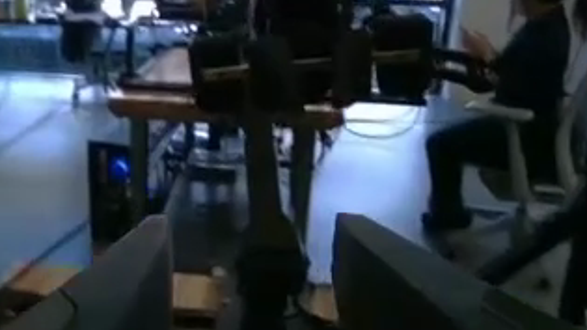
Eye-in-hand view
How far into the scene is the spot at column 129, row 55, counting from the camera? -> 454 centimeters
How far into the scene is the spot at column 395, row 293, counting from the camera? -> 8 centimeters
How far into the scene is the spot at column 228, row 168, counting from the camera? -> 332 centimeters
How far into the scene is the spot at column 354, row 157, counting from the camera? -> 396 centimeters
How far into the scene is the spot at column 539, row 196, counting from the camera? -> 258 centimeters
